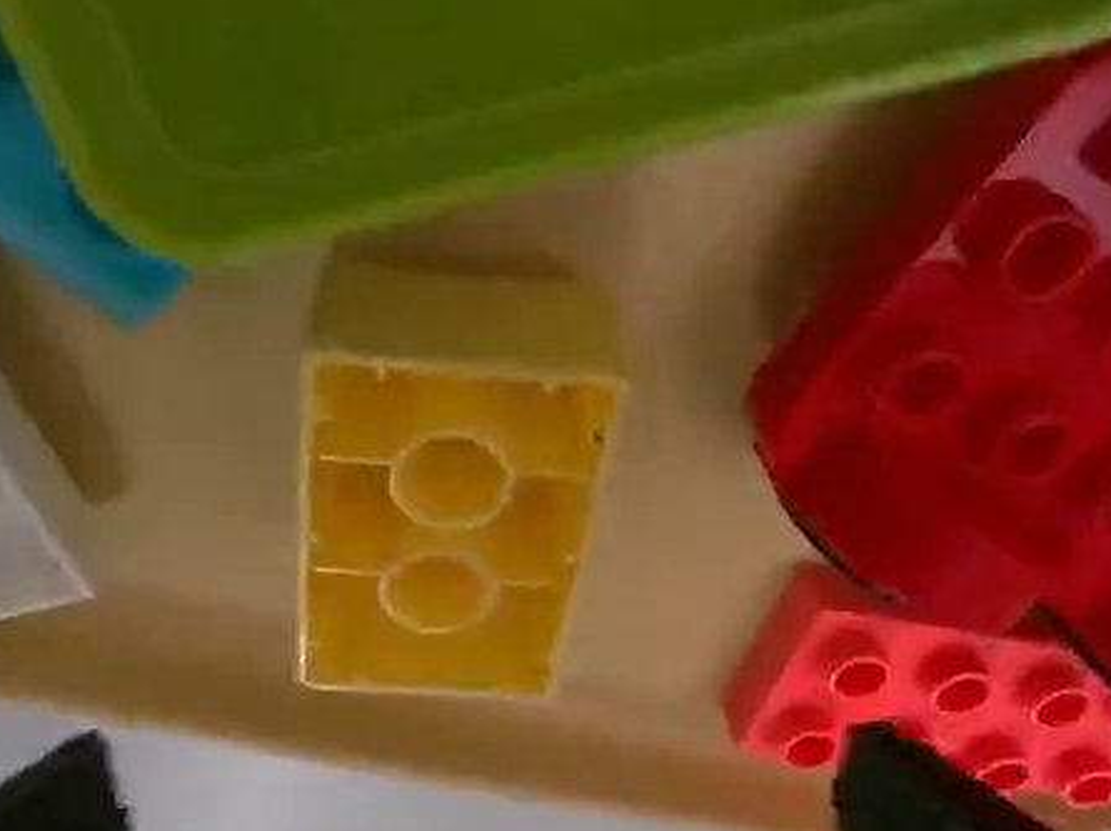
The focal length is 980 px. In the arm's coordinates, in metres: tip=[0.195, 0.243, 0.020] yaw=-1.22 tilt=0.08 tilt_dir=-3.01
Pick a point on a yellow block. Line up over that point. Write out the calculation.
Yellow block: pixel (443, 530)
Where the gripper would land: (485, 625)
Offset right in the picture ≈ -0.004 m
Offset up in the picture ≈ 0.013 m
Picture right, in the arm's axes = (cos(yaw), sin(yaw)) = (cos(-1.22), sin(-1.22)) = (0.344, -0.939)
Picture up, in the arm's axes = (-sin(yaw), cos(yaw)) = (0.939, 0.344)
Move = offset right × picture right + offset up × picture up = -0.004 × (0.344, -0.939) + 0.013 × (0.939, 0.344) = (0.011, 0.008) m
Target = tip + move = (0.195, 0.243) + (0.011, 0.008) = (0.206, 0.251) m
Length of the move = √(0.011² + 0.008²) = 0.014 m
Lined up before the move (within 0.02 m)? 0.014 < 0.02, so yes
